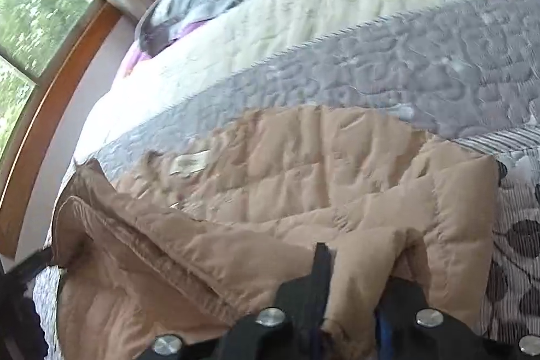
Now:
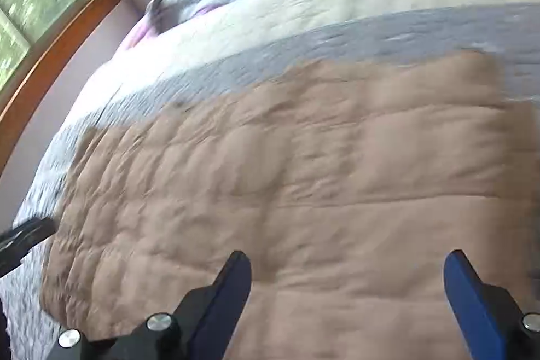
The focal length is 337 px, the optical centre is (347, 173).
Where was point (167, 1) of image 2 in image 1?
[154, 22]
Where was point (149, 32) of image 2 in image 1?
[143, 54]
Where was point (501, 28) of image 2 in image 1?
[472, 34]
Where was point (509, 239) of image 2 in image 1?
hidden
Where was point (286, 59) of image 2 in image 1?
[243, 98]
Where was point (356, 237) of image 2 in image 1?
hidden
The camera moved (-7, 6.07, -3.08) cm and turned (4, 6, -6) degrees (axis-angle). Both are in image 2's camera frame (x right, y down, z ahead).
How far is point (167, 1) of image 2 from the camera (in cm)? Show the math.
Match in image 1: (154, 22)
Lens distortion: too large to triangulate
Estimated depth ≈ 82.2 cm
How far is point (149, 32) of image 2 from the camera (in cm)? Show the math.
Match in image 1: (143, 54)
Lens distortion: too large to triangulate
Estimated depth ≈ 84.1 cm
